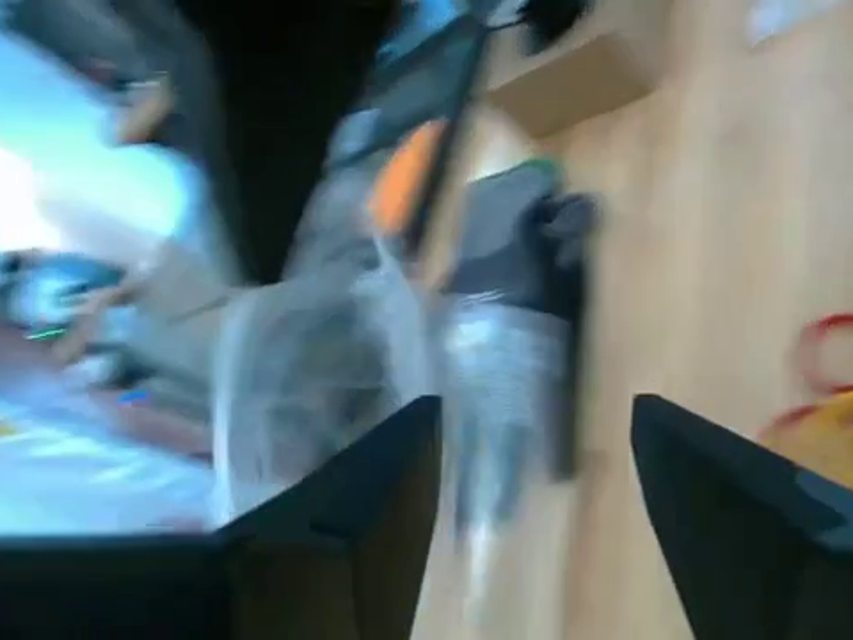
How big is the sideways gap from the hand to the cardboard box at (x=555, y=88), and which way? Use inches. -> right by 1.2
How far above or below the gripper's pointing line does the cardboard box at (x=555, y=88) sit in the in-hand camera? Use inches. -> up by 2.9
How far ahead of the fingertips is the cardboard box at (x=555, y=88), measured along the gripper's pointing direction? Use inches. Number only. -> 12.0
